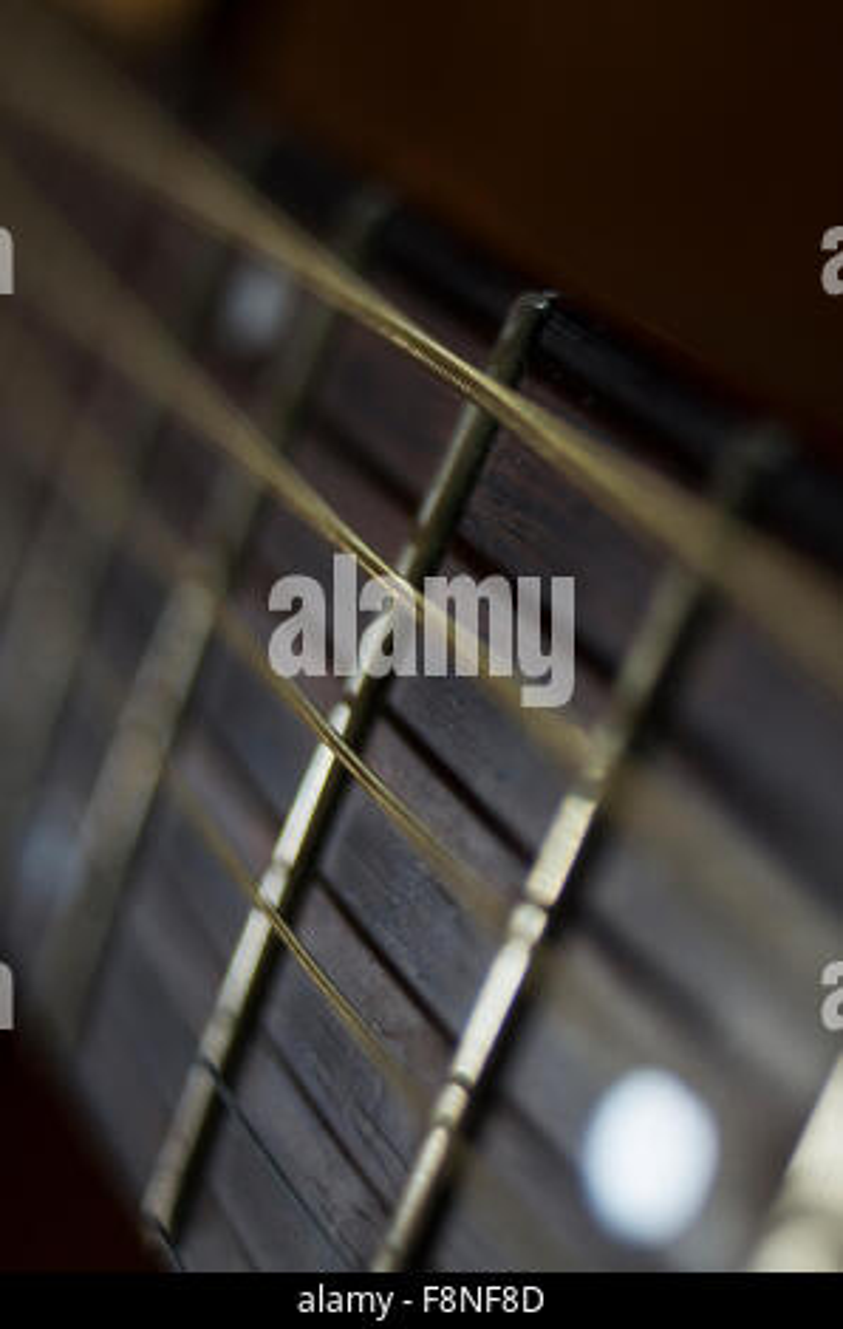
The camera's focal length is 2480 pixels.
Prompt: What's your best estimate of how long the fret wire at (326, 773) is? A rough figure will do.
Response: 5 cm

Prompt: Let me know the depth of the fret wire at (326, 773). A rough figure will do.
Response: 12 cm

